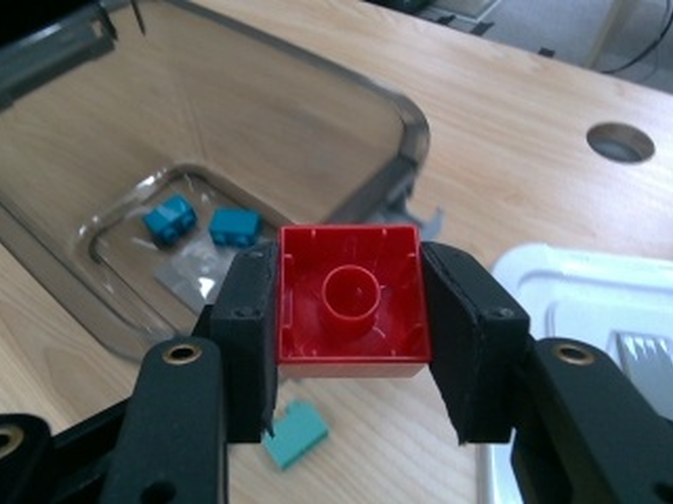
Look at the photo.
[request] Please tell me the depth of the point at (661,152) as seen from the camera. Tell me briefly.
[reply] Approximately 37.1 cm.
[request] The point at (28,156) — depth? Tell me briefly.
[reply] The point at (28,156) sits about 27.9 cm away.
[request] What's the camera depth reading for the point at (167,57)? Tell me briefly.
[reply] About 30.4 cm from the camera.
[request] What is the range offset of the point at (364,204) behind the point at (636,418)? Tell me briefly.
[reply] Estimated 11.8 cm.
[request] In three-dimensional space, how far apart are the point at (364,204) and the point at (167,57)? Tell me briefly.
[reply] It comes to 21.3 cm.
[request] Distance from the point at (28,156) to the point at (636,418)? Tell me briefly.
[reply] Estimated: 33.2 cm.
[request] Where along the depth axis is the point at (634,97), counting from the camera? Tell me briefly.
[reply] Somewhere near 41.1 cm.
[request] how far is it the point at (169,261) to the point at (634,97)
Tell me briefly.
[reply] About 41.4 cm.
